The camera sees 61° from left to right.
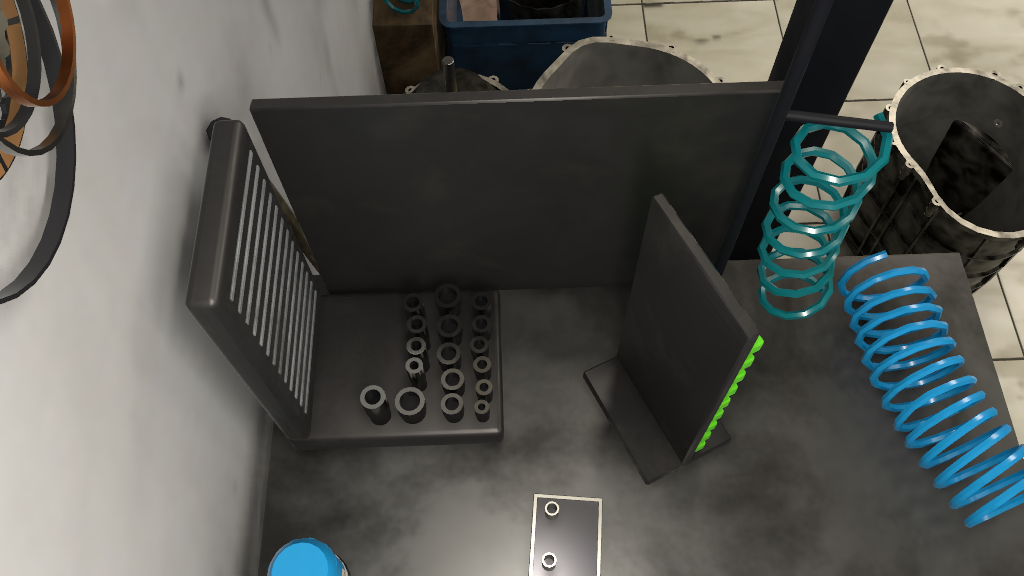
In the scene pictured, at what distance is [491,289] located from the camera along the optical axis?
1143 mm

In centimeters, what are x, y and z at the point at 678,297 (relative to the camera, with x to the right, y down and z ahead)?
(15.9, 0.9, 83.9)

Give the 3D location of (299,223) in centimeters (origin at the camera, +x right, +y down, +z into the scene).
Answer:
(-24.8, -7.5, 102.1)

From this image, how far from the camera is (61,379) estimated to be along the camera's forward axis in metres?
0.631

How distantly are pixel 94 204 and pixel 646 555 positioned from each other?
0.696 m

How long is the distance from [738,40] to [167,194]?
2115mm

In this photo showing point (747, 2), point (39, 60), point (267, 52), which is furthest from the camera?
point (747, 2)

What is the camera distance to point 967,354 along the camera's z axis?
1129mm

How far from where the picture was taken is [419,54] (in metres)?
2.253

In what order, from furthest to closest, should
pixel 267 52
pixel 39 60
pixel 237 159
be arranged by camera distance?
1. pixel 267 52
2. pixel 237 159
3. pixel 39 60

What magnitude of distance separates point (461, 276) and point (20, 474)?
64.0cm

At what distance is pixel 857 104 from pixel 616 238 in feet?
5.567

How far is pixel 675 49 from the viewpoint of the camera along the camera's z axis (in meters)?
1.799

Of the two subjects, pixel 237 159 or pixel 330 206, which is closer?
pixel 237 159

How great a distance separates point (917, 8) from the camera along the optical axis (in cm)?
263.6

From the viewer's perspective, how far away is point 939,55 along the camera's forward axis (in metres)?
2.549

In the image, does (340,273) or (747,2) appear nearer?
(340,273)

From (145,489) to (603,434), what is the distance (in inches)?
21.26

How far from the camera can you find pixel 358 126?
86.6 cm

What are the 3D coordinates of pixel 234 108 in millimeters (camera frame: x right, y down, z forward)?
(-334, -216, 1054)

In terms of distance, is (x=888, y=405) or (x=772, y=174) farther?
(x=772, y=174)

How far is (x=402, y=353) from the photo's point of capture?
1.099 m

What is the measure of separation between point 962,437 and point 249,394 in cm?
87.7
